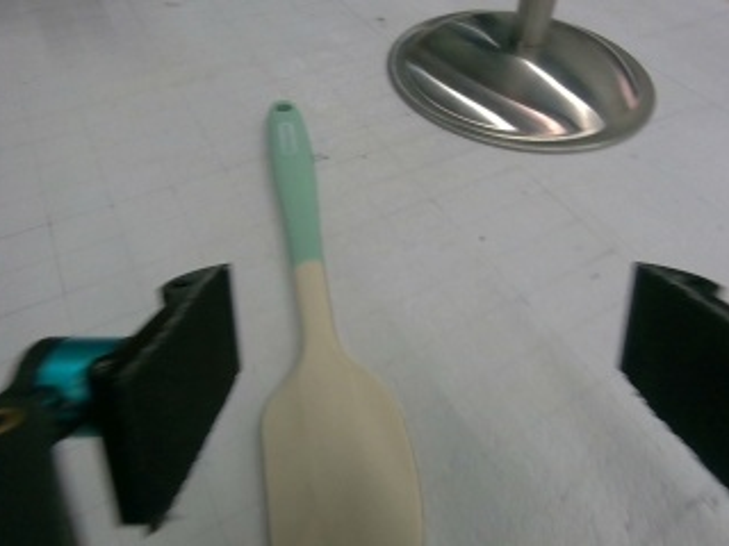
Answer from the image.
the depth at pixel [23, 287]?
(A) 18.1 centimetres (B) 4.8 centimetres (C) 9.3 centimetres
(A) 18.1 centimetres
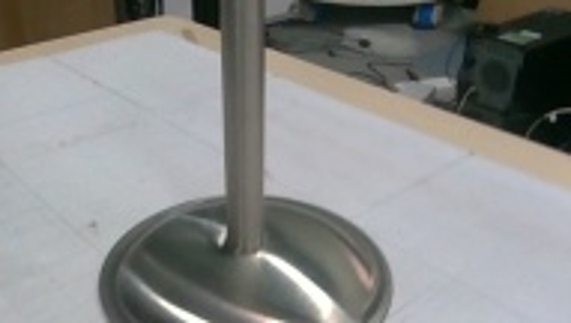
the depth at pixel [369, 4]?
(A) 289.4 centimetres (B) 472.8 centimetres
(A) 289.4 centimetres
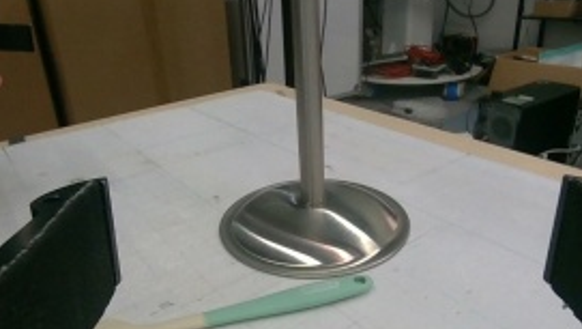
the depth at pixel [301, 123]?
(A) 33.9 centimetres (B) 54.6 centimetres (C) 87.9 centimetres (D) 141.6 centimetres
(A) 33.9 centimetres
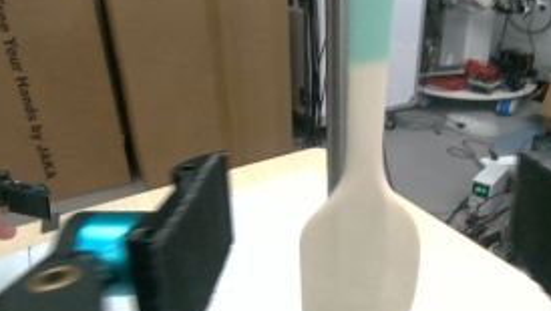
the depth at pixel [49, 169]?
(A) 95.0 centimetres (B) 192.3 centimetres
(B) 192.3 centimetres
